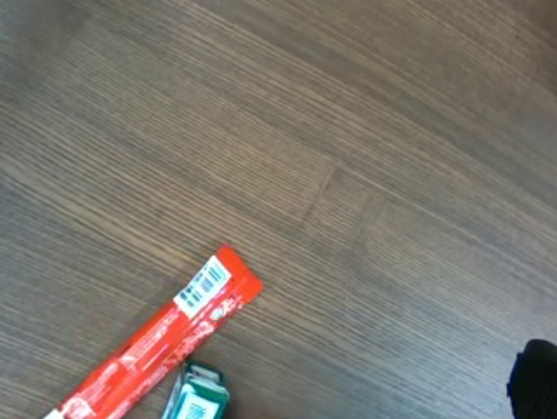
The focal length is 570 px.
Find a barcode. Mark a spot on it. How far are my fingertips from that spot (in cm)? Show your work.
Where the fingertips would meet: at (229, 373), depth ≈ 9.5 cm
Barcode: at (212, 275), depth ≈ 31.1 cm
Forward = object depth - fingertip depth = 31.1 - 9.5 = 21.6 cm
Right of the fingertips ≈ -1.2 cm
Down from the fingertips ≈ 2.2 cm
Straight-line distance = √(forward² + right² + down²) = √(21.6² + (-1.2)² + 2.2²) = 21.7 cm
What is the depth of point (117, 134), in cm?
30.6
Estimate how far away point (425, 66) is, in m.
0.34
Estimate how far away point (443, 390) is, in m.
0.35
